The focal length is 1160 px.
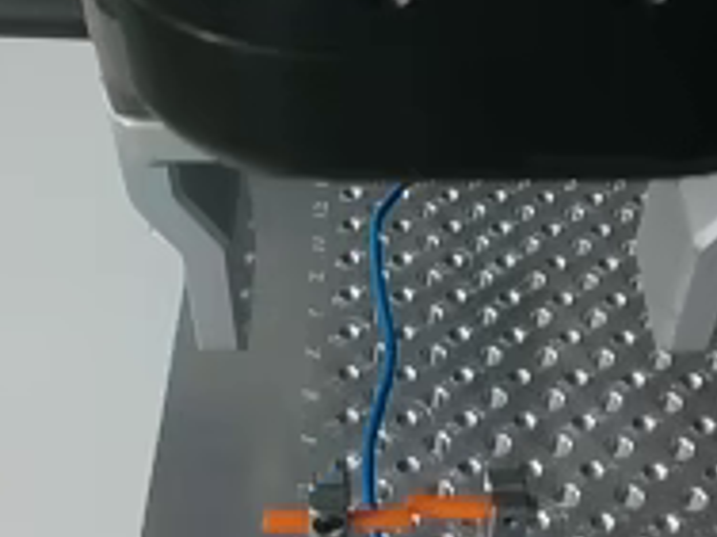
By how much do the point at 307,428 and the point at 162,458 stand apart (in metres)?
0.048

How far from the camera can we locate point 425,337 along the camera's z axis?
41.7cm

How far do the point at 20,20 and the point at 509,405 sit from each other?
38.3cm

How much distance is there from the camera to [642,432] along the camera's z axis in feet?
1.269

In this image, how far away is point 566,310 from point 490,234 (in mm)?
49

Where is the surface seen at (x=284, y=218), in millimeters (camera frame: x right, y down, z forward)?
(-30, -20, 463)

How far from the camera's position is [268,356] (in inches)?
16.09

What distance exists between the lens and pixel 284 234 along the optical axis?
45.7 cm

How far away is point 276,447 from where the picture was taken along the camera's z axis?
0.380 metres

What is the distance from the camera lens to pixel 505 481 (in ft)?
0.548

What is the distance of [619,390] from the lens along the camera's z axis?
1.312ft

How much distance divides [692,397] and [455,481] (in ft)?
0.300

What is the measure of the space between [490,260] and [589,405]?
0.078 m

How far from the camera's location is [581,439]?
384 millimetres

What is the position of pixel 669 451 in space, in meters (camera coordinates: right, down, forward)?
(0.103, 0.061, 0.383)

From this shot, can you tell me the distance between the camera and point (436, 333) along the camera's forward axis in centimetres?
41.8

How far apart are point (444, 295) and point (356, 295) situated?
0.033 m

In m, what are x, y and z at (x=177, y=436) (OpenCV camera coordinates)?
(-0.060, 0.055, 0.382)
